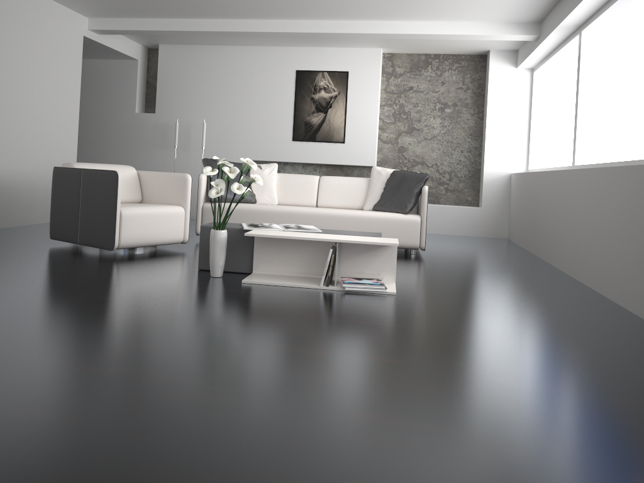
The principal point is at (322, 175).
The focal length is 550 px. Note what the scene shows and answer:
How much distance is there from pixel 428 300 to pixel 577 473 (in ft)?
6.21

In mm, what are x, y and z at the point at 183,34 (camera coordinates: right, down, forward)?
(-1706, -1740, 6845)

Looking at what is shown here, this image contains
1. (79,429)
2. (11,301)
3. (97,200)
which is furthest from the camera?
(97,200)

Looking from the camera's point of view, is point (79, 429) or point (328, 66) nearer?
point (79, 429)

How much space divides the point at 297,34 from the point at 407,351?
4.93 meters

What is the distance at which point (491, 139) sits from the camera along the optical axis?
24.2 feet

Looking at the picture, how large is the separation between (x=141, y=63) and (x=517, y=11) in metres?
5.37

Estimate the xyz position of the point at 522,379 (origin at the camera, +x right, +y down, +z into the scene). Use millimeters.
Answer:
(734, 749, 2028)

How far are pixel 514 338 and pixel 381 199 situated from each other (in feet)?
10.1

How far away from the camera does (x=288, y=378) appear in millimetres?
1915

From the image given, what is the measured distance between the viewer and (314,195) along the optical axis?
19.3ft

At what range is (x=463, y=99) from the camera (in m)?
7.72

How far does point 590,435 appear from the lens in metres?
1.60

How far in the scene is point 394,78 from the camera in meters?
7.88

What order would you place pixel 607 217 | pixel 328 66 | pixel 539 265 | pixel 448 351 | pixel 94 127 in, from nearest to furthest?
pixel 448 351, pixel 607 217, pixel 539 265, pixel 328 66, pixel 94 127

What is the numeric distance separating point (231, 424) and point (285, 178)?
4483mm

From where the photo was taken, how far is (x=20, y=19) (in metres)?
5.70

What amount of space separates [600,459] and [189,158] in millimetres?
7170

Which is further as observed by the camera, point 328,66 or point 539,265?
point 328,66

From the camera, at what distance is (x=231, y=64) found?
313 inches

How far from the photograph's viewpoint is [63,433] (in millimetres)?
1444

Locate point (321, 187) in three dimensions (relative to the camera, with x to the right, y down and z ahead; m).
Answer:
(-0.01, 0.13, 5.91)

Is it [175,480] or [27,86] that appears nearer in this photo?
[175,480]
